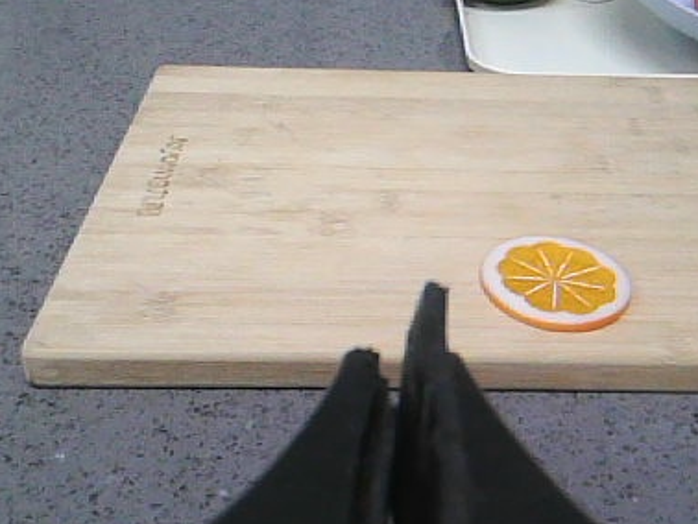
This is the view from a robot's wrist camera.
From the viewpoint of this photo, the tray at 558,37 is 0.594 m away.
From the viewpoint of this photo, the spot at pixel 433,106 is 0.476 m away.
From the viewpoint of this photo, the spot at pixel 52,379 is 0.330 m away.
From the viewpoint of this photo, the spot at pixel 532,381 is 0.326 m away.
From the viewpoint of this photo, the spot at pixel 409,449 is 0.114 m away.
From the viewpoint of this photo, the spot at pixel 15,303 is 0.372 m away.
